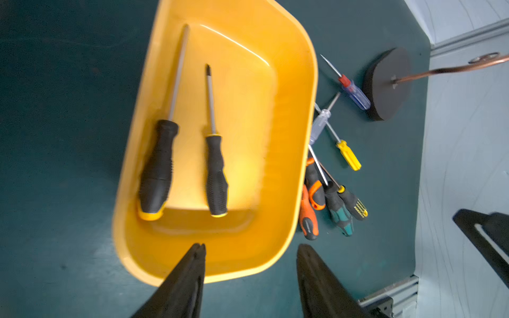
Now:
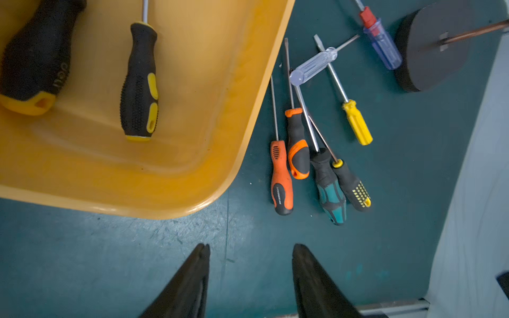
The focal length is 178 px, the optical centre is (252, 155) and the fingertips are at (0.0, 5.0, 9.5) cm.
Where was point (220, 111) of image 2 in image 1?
[262, 175]
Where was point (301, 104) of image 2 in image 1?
[312, 154]
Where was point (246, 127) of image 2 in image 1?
[297, 189]
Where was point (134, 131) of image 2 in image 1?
[220, 211]
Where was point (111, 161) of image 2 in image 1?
[201, 235]
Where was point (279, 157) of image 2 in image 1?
[304, 197]
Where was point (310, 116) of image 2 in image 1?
[318, 161]
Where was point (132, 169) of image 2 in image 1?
[216, 236]
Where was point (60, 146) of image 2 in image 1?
[169, 234]
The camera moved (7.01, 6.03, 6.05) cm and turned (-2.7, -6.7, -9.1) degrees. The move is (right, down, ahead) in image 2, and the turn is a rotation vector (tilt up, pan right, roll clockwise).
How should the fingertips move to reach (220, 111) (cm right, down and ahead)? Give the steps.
Same point in image 1: (262, 175)
Lens distortion: small
Corrected for the turn = (262, 175) rotated by (2.7, 6.7, 9.1) degrees = (280, 170)
Disparity in x = 280 - 220 = 60 px
Pixels from centre = 280 - 252 = 28 px
Depth = (focal length × move right - pixels from centre × move ahead) / disparity = (178 × 7.01 - 28 × 6.05) / 60 = (1247.78 - 169.4) / 60 = 1078.38 / 60 = 18.0 cm
Right of the camera ≈ -3.2 cm
Down from the camera ≈ -4.1 cm
Offset = (right, down, depth) - fingertips = (-3.2, -4.1, 18.0) - (0.0, 5.0, 9.5) = (-3.2, -9.1, 8.5) cm
Would closing now pinch that exact spot? no
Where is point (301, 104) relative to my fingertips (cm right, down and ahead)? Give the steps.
Same point in image 1: (312, 154)
Lens distortion: small
Corrected for the turn = (312, 154) rotated by (2.7, 6.7, 9.1) degrees = (336, 157)
Disparity in y = 157 - 104 = 53 px
Pixels from centre = 157 - 155 = 2 px
Depth = (focal length × move down - pixels from centre × move ahead) / disparity = (178 × 6.03 - 2 × 6.05) / 53 = (1073.34 - 12.1) / 53 = 1061.24 / 53 = 20.0 cm
Right of the camera ≈ 5.5 cm
Down from the camera ≈ -5.4 cm
Offset = (right, down, depth) - fingertips = (5.5, -5.4, 20.0) - (0.0, 5.0, 9.5) = (5.5, -10.4, 10.5) cm
Would closing now pinch that exact spot? no
